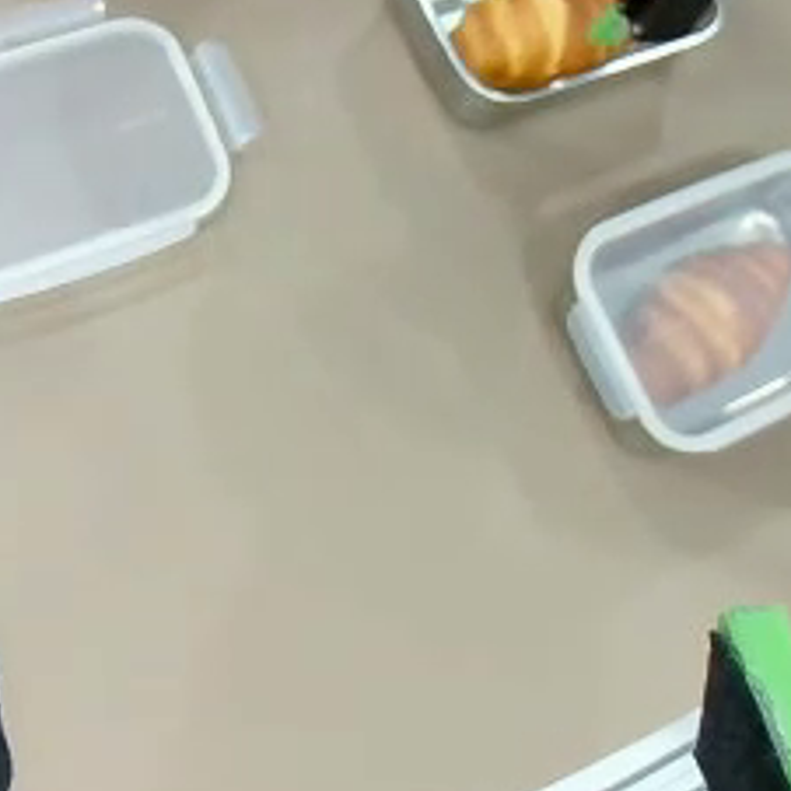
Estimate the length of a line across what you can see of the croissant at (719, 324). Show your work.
Actual span: about 6.7 cm
Opposite edges: (687, 259), (740, 365)
Apparent span = sqrt((740 - 687)^2 + (365 - 259)^2) = 119 px
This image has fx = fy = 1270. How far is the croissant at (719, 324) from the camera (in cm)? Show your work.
Distance from the camera = focal length * actual span / apparent span = 1270 * 6.7 / 119 = 71.5 cm
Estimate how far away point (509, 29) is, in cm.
71.4
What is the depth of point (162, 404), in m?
0.646
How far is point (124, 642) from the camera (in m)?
0.605
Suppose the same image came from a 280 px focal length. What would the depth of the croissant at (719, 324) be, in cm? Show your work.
Distance from the camera = focal length * actual span / apparent span = 280 * 6.7 / 119 = 15.8 cm
